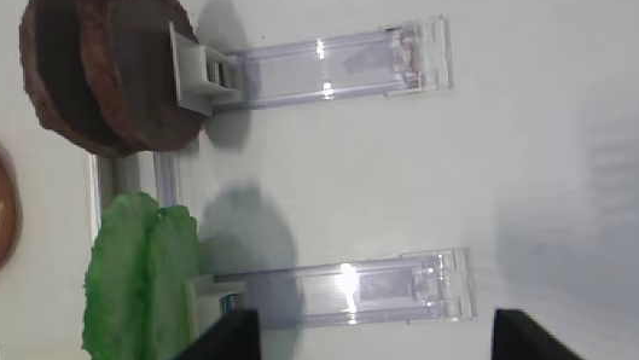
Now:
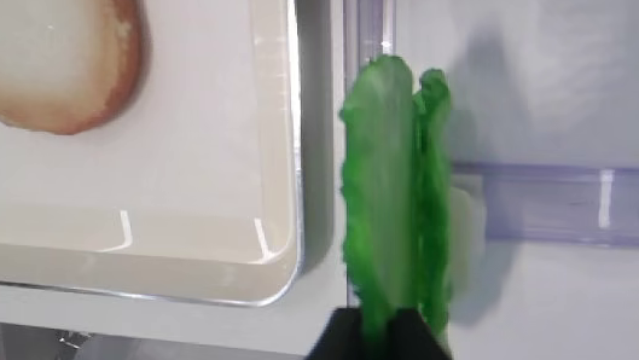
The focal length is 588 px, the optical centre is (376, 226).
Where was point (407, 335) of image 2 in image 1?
on the gripper
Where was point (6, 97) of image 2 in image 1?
out of view
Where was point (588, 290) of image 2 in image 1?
out of view
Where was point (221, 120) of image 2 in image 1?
[70, 265]
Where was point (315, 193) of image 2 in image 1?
hidden
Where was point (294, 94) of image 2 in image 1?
hidden
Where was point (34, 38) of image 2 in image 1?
out of view
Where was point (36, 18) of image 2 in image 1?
out of view
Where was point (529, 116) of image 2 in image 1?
[276, 237]
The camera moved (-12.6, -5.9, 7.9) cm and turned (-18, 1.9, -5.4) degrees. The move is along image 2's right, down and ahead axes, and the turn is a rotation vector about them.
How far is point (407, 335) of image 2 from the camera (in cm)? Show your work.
In image 1: it moves with the camera, so can't triangulate
Estimated depth: about 10.4 cm
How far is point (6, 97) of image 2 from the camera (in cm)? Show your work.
In image 1: out of view, so can't triangulate
Estimated depth: about 25.4 cm
